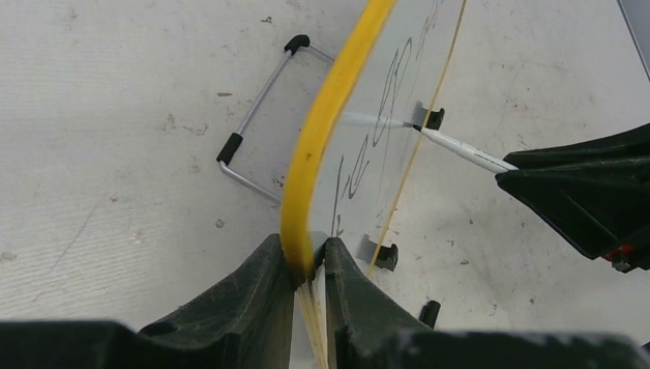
Work out whether the surface at (333,209) or the surface at (474,324) is the more distant one.
Answer: Comparing how far the surface at (333,209) and the surface at (474,324) are from the camera, the farther is the surface at (474,324).
Which is the more distant of the surface at (18,217) and the surface at (599,19)?
Answer: Of the two, the surface at (18,217) and the surface at (599,19), the farther is the surface at (599,19).
what is distance of the surface at (83,332) to the camera
Use inches.
Answer: Along the camera's viewing axis, the surface at (83,332) is 1.3 inches out.
What is the true 3D distance from the surface at (83,332) to the surface at (172,364), in inches?
Answer: The direct distance between the surface at (83,332) and the surface at (172,364) works out to 0.5 inches.
